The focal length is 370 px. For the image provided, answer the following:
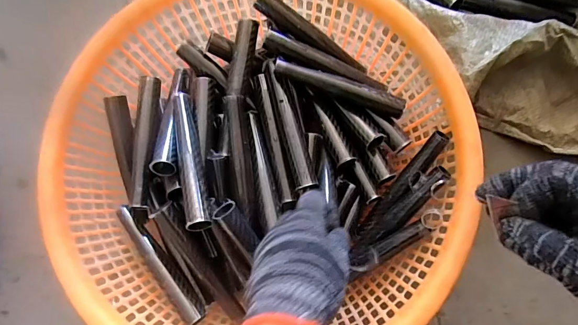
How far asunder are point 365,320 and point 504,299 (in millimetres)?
201

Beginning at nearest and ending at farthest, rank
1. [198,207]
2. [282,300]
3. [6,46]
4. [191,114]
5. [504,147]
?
1. [282,300]
2. [198,207]
3. [191,114]
4. [504,147]
5. [6,46]

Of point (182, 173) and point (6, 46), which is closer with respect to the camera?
point (182, 173)

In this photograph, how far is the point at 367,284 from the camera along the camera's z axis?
40.0 centimetres

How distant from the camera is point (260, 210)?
0.39m

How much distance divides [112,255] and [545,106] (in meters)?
0.52

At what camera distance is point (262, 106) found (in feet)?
1.38

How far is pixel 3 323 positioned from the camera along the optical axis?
1.511ft

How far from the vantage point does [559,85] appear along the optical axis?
1.463 ft

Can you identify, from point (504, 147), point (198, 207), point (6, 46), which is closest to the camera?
point (198, 207)

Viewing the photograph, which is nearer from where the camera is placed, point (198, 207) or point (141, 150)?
point (198, 207)

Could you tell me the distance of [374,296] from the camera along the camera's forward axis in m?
0.38

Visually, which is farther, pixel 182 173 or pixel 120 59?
pixel 120 59

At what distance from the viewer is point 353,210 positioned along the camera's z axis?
435 millimetres

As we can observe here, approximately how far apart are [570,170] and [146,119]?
15.12 inches

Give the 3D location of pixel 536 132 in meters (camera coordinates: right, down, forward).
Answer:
(0.291, -0.035, 0.437)

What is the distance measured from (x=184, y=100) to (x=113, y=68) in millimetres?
83

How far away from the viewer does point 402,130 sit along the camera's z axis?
0.42 metres

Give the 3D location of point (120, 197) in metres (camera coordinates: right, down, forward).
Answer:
(-0.195, 0.041, 0.431)

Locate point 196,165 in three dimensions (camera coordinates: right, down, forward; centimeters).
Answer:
(-9.0, 0.3, 36.0)

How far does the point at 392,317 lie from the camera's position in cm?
33.1

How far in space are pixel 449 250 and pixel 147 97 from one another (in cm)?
34.9

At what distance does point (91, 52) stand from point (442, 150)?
0.36 m
